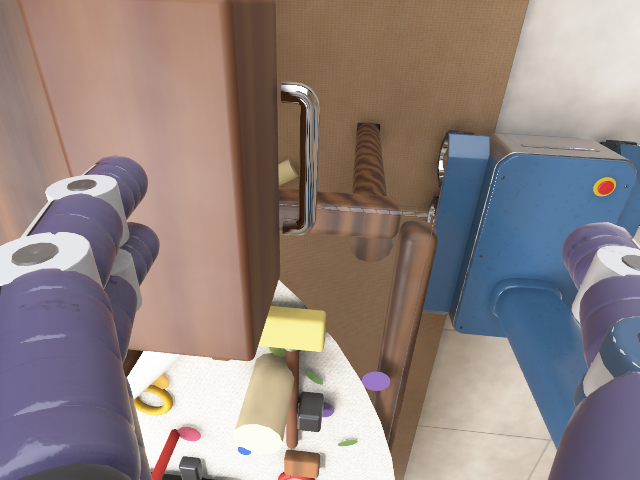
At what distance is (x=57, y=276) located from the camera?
67mm

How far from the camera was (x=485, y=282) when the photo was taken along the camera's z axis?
1.096m

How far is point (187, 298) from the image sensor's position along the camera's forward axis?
0.285m

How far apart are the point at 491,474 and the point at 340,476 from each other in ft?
5.249

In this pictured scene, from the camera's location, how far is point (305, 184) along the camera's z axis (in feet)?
1.122

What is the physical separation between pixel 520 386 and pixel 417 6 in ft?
4.883

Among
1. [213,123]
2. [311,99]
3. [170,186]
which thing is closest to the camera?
[213,123]

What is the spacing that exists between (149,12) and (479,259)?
3.344 feet

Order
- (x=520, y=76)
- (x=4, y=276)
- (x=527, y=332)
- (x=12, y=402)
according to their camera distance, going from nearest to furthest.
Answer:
1. (x=12, y=402)
2. (x=4, y=276)
3. (x=527, y=332)
4. (x=520, y=76)

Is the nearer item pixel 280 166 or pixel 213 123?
pixel 213 123

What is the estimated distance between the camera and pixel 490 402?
1730 mm

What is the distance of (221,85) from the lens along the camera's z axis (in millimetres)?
208

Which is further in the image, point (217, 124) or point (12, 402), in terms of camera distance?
point (217, 124)

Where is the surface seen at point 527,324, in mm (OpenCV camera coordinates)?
(487, 198, 938)

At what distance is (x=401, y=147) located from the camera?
119.0cm

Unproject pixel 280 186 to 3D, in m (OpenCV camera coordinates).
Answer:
(-0.128, -0.173, 1.292)

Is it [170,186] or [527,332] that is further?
[527,332]

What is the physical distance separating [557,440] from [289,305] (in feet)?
1.901

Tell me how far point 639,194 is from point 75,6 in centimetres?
122.9

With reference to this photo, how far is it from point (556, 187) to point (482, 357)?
2.916 ft

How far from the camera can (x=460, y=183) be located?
40.76 inches

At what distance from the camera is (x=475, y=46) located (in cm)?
103.7

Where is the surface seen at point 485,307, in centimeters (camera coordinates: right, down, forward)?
(47.1, 19.2, 113.7)
